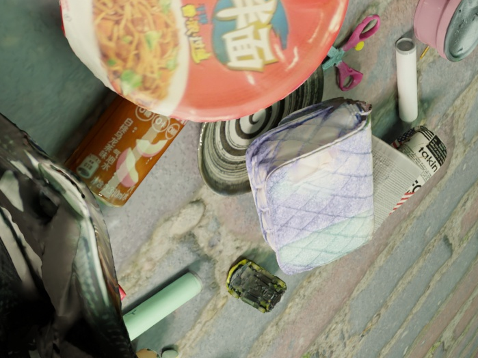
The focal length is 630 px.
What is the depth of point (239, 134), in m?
0.63
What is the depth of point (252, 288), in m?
0.77
